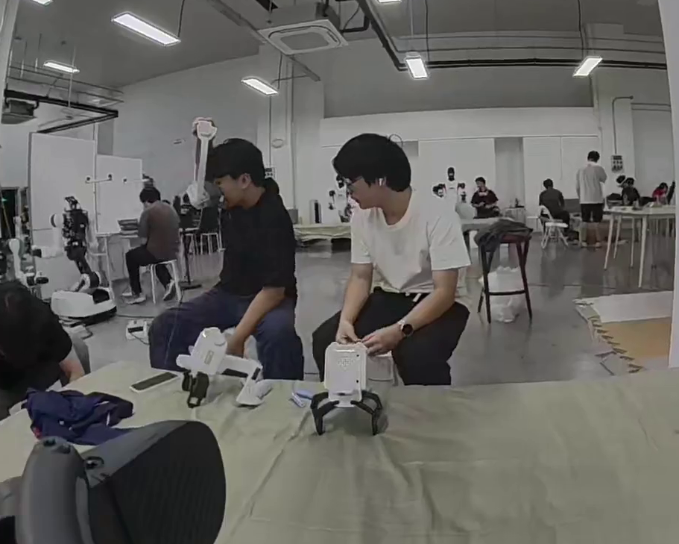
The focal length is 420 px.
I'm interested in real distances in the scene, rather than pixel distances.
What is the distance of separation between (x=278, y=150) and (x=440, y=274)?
8309 millimetres

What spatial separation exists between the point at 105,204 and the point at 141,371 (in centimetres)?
446.3

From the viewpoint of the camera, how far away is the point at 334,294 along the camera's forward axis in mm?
4762

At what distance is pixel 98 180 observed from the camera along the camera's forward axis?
4.874m

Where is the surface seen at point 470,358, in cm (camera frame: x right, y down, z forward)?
(82.9, 57.5, 262.9)

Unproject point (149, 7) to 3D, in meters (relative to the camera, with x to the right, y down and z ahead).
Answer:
(-4.099, -4.910, 6.907)

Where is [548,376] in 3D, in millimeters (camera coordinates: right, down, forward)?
(1123, 606, 2100)

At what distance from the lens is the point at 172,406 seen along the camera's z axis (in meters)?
1.097

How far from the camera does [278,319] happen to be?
1688 millimetres

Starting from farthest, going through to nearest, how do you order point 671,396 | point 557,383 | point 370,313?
point 370,313 → point 557,383 → point 671,396

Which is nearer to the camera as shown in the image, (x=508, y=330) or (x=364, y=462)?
(x=364, y=462)

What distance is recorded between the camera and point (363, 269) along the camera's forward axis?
62.68 inches

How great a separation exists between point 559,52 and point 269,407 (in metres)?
9.283

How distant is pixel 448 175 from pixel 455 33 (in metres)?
3.289

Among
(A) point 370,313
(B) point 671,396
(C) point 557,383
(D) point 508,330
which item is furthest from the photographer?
(D) point 508,330

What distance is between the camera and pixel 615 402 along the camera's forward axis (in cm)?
81.9

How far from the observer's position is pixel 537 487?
2.031ft

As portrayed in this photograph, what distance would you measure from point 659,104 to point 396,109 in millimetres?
5756

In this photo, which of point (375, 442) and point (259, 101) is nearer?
point (375, 442)

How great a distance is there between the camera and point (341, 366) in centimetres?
95.3

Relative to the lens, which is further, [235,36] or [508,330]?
[235,36]

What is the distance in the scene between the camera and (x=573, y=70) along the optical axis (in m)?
7.141

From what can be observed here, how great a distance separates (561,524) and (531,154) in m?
8.299
